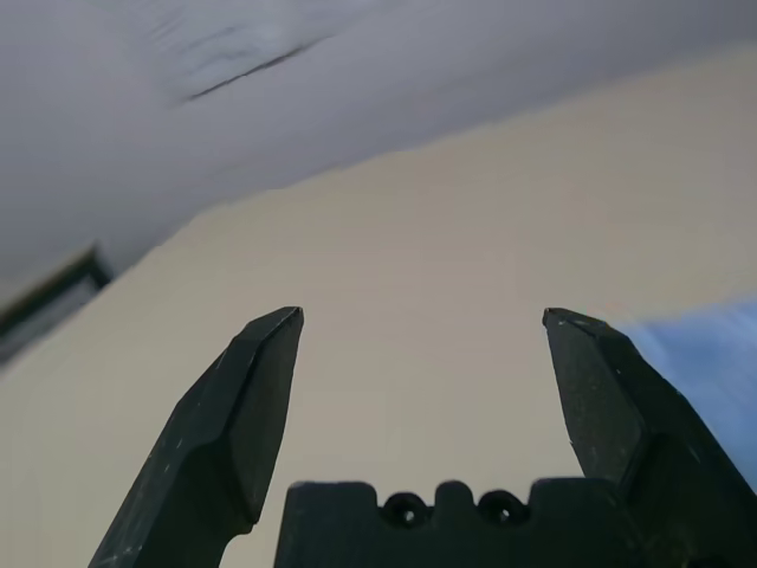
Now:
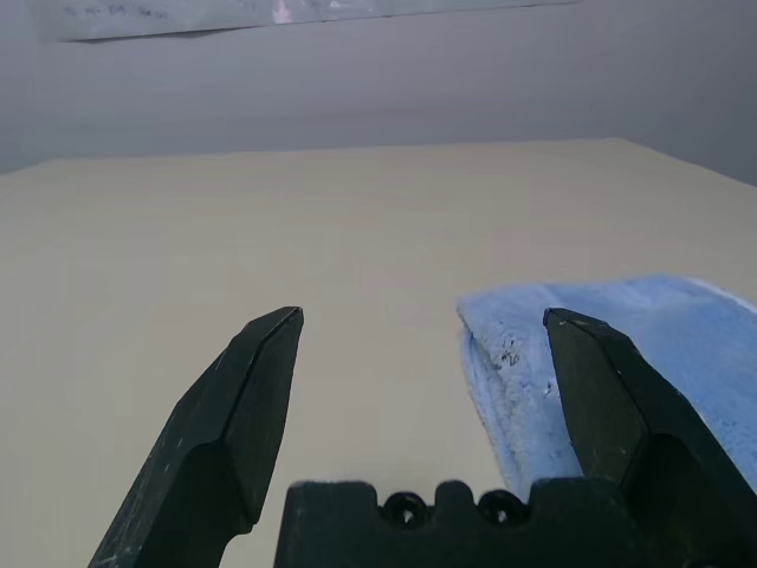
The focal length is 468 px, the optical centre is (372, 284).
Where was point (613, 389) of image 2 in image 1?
on the gripper
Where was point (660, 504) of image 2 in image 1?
on the gripper
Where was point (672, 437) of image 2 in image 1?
on the gripper
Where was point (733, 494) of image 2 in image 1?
on the gripper
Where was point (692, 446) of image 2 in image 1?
on the gripper
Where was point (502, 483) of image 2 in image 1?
hidden
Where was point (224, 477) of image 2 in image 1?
on the gripper
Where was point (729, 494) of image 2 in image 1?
on the gripper
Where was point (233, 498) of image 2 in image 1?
on the gripper
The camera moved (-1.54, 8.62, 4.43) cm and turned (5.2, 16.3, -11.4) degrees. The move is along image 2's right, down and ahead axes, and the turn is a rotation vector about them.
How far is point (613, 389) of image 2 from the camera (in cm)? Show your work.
Match in image 1: it moves with the camera, so can't triangulate
Depth by eye ≈ 8.6 cm
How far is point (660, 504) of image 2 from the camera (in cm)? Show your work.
Match in image 1: it moves with the camera, so can't triangulate
Depth by eye ≈ 7.5 cm
